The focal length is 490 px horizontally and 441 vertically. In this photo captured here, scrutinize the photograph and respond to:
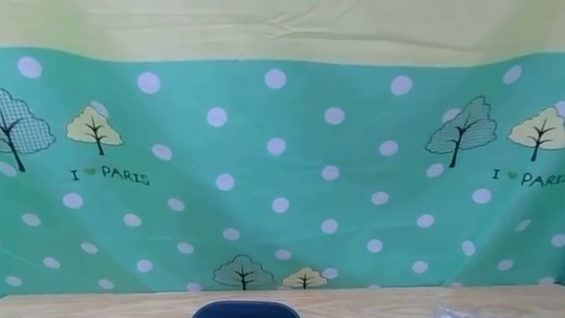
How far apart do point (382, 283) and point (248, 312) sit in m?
0.256

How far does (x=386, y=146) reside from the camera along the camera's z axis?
0.705 meters

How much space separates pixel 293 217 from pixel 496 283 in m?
0.387

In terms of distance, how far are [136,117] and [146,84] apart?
0.054 m

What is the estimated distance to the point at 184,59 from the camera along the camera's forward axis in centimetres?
59.7

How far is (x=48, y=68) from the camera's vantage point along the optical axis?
611 millimetres

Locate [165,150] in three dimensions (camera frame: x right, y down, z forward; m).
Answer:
(-0.156, -0.011, 0.655)

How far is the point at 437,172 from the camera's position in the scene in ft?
2.434

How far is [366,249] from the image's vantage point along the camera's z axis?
0.796 meters

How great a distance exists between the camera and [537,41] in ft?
2.101

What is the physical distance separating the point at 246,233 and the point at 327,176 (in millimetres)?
155

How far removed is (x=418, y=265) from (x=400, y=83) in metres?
0.359

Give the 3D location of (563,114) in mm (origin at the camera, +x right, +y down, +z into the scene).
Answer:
(366, -60, 678)

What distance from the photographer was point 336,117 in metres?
0.672

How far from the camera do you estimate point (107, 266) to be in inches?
30.87

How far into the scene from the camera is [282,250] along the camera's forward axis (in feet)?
2.492

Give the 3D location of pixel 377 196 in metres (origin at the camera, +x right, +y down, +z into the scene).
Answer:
(0.145, 0.066, 0.761)
